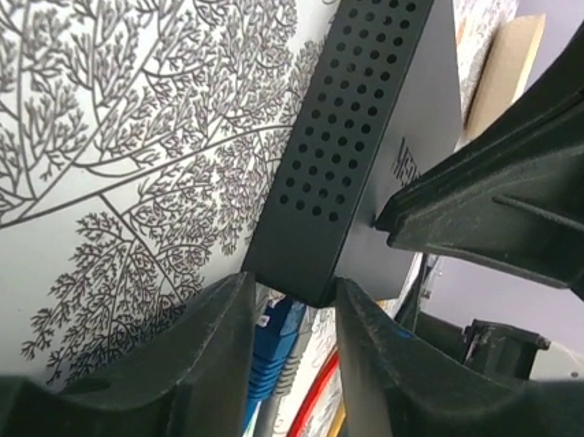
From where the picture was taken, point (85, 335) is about 96 mm away.
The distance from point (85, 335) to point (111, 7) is 56 mm.
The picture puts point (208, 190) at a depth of 118 mm.
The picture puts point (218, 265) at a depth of 135 mm.
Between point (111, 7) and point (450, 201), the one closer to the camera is point (111, 7).
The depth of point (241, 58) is 112 mm.
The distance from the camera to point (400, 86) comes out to 142 mm.
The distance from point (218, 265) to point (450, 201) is 72 mm.
